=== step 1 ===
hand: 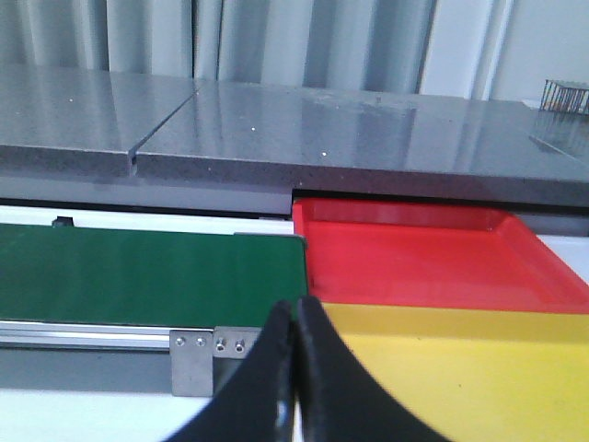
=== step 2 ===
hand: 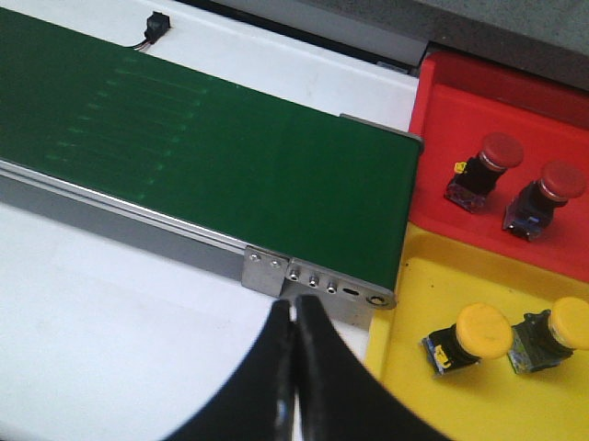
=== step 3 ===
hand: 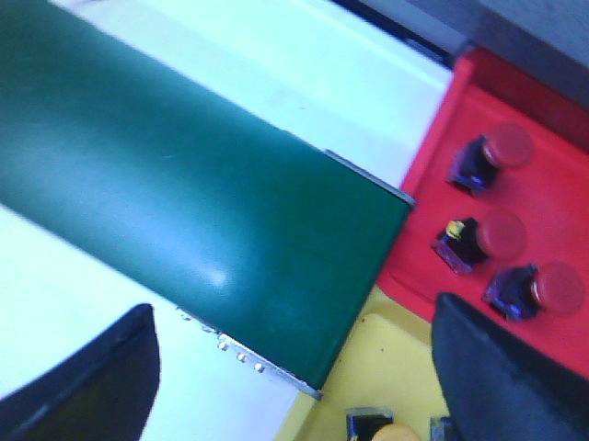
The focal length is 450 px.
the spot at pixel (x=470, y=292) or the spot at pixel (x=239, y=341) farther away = spot at pixel (x=470, y=292)
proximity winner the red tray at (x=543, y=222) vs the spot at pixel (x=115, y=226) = spot at pixel (x=115, y=226)
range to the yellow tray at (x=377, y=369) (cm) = 38.0
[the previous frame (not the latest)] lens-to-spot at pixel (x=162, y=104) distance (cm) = 38.1
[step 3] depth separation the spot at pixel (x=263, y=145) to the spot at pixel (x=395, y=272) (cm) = 6.6
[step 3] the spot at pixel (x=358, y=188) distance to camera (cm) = 33.7
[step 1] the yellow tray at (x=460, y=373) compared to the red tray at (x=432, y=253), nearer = yellow tray
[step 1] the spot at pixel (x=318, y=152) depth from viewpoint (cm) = 68.4
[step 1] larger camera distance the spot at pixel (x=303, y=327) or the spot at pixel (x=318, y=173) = spot at pixel (x=318, y=173)
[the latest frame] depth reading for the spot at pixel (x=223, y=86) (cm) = 41.5
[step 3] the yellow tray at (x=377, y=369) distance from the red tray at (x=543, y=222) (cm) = 21.4
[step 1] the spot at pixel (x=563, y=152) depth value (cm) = 76.4
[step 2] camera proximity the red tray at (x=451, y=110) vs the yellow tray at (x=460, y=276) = yellow tray
